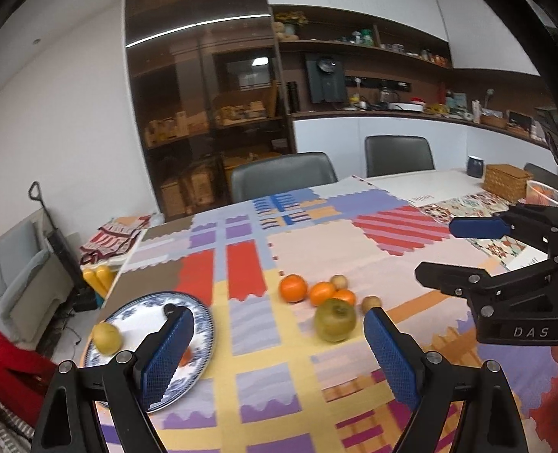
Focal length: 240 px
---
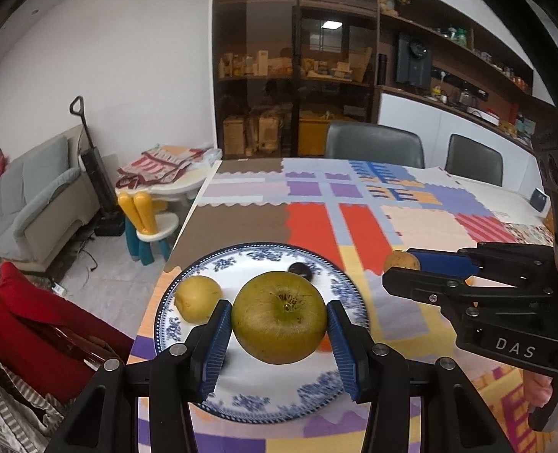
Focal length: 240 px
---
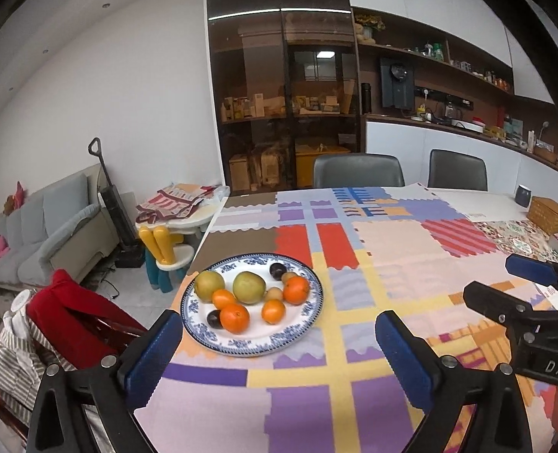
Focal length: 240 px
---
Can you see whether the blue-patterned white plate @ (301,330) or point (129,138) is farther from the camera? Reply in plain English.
The more distant is point (129,138).
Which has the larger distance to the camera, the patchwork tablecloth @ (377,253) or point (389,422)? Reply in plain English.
The patchwork tablecloth @ (377,253) is more distant.
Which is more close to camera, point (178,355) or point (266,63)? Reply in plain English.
point (178,355)
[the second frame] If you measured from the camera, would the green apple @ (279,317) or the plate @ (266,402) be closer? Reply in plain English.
Looks like the green apple.
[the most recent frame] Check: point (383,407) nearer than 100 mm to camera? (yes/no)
no
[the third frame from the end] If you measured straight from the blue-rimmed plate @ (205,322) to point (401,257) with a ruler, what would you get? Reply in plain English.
Straight line: 330 mm.
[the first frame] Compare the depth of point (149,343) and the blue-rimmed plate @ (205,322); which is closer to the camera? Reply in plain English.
Pretty sure it's point (149,343).
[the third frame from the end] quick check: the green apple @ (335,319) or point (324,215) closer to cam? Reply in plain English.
I'd say the green apple @ (335,319).
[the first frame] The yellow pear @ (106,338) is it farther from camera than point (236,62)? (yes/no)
no
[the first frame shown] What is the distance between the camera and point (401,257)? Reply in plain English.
It's 365 mm away.
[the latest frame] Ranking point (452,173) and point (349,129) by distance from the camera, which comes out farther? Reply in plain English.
Point (349,129) is the more distant one.
